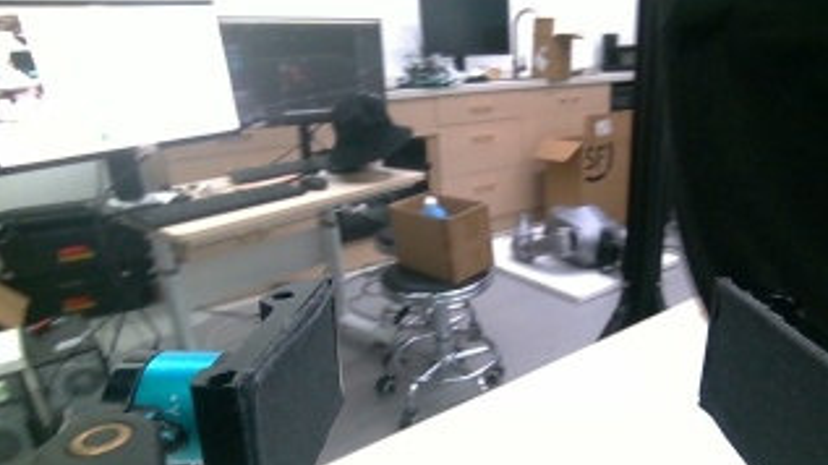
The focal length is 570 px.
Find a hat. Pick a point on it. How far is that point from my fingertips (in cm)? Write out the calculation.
Where the fingertips would meet: at (516, 324), depth: about 11.4 cm
Hat: at (369, 137), depth: about 168.7 cm
Ahead = object depth - fingertip depth = 168.7 - 11.4 = 157.3 cm
Right of the fingertips: about -30.2 cm
Down from the fingertips: about -45.4 cm
Distance = sqrt(ahead^2 + right^2 + down^2) = sqrt(157.3^2 + (-30.2)^2 + (-45.4)^2) = 166.5 cm
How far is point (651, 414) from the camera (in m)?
0.56
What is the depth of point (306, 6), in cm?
296.8
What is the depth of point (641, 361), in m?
0.65
